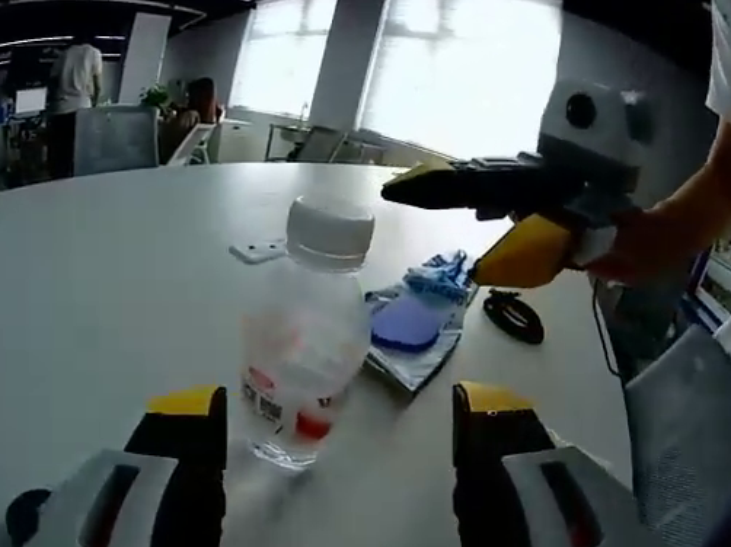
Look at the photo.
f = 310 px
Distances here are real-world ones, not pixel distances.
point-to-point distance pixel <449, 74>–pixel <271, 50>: 242 centimetres
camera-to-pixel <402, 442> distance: 22 centimetres
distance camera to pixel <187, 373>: 22 centimetres
